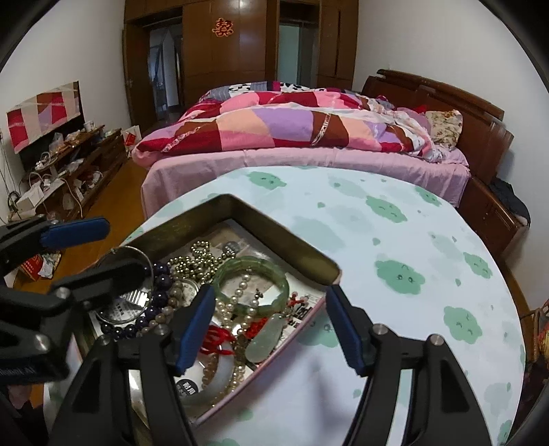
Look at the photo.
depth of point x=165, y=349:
6cm.
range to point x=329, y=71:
235cm.
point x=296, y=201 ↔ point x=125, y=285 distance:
24cm.
